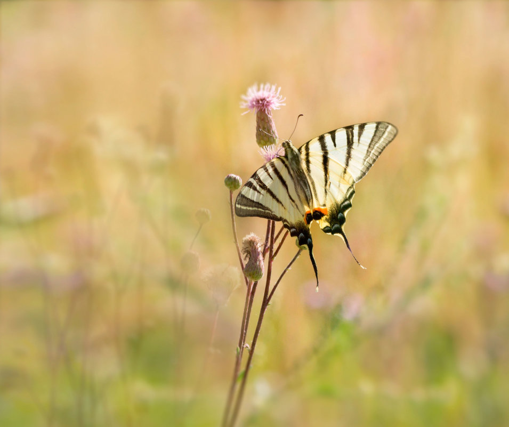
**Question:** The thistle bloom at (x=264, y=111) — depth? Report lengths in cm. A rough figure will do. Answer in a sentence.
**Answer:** The z-distance from the camera to the thistle bloom at (x=264, y=111) is 22 cm.

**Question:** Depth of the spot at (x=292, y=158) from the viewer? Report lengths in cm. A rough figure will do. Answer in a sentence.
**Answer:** The range from the camera to the spot at (x=292, y=158) is 20 cm.

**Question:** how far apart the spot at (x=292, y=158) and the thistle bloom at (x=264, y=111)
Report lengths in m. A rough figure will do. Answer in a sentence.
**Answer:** A string stretched from the spot at (x=292, y=158) to the thistle bloom at (x=264, y=111) would measure 0.02 m.

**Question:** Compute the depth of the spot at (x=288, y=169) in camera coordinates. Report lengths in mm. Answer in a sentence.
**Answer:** Along the camera's viewing axis, the spot at (x=288, y=169) is 205 mm out.

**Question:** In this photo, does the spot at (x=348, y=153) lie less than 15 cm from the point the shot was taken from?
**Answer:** no

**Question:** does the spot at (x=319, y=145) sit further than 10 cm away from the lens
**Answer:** yes

